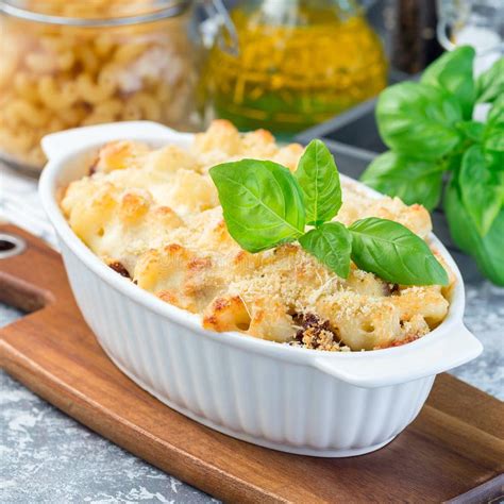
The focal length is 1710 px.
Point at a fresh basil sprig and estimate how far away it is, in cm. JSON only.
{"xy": [316, 198], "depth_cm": 68.6}
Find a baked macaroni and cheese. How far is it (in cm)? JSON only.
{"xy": [227, 276], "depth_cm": 68.3}
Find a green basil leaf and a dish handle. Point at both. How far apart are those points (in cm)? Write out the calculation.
Green basil leaf: at (395, 253), depth ≈ 66.8 cm
Dish handle: at (405, 359), depth ≈ 63.3 cm
Offset in the image plane ≈ 3.9 cm
Depth offset = 66.8 - 63.3 = 3.5 cm
Total distance = √(offset in the image plane² + depth offset²) = √(3.9² + 3.5²) = 5.2 cm
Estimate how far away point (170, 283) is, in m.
0.686
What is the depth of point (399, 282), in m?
0.673
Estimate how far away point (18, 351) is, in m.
0.759
